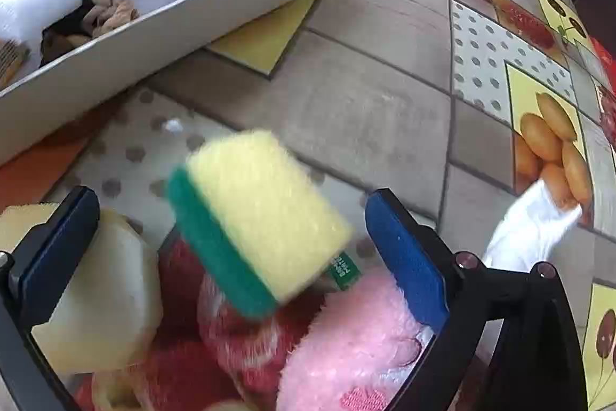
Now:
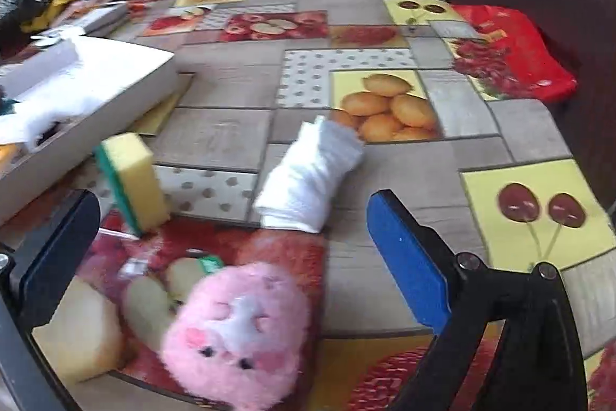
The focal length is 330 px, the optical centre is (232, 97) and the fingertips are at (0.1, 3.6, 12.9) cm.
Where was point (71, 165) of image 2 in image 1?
[100, 97]
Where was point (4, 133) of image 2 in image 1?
out of view
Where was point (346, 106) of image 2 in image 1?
[526, 132]
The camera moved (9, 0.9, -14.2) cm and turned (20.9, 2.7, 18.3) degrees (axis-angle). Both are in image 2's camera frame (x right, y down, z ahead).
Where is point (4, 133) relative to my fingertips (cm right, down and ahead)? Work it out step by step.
Same point in image 1: out of view, so can't triangulate
Estimated depth ≈ 25.5 cm
Right of the camera ≈ -21.5 cm
Down from the camera ≈ 3.4 cm
From the fingertips = (right, down, depth) - fingertips = (-21.5, 3.4, 25.5) - (0.1, 3.6, 12.9) = (-21.6, -0.2, 12.6) cm
Would the fingertips close on that exact spot? no
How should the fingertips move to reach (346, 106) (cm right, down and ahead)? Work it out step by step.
Same point in image 1: (526, 132)
Lens distortion: too large to triangulate
Estimated depth ≈ 29.9 cm
Right of the camera ≈ 10.8 cm
Down from the camera ≈ 0.8 cm
From the fingertips = (right, down, depth) - fingertips = (10.8, 0.8, 29.9) - (0.1, 3.6, 12.9) = (10.7, -2.8, 17.0) cm
Would the fingertips close on that exact spot? no
